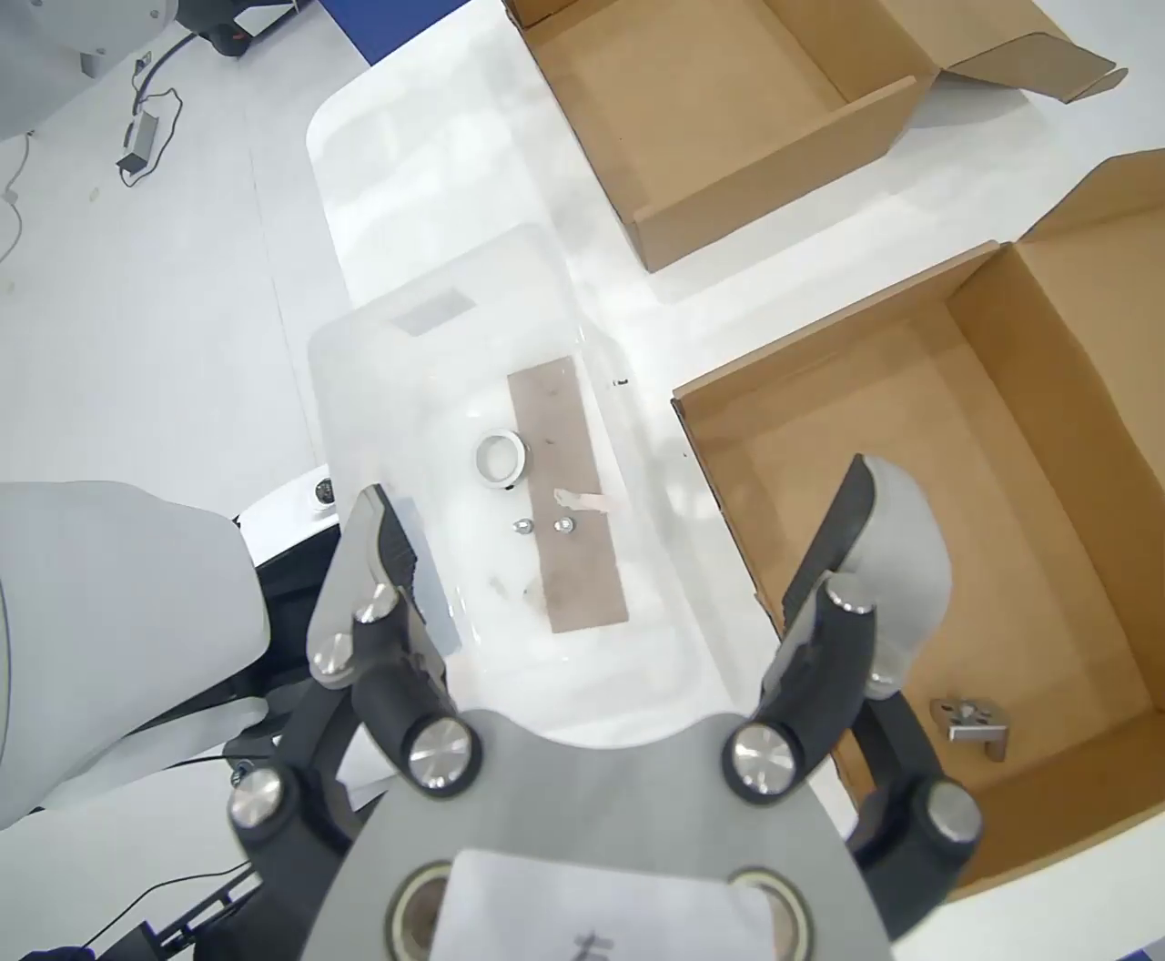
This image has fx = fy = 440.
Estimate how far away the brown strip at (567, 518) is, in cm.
35.6
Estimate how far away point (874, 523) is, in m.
0.085
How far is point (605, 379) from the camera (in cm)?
35.6
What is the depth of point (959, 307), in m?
0.290
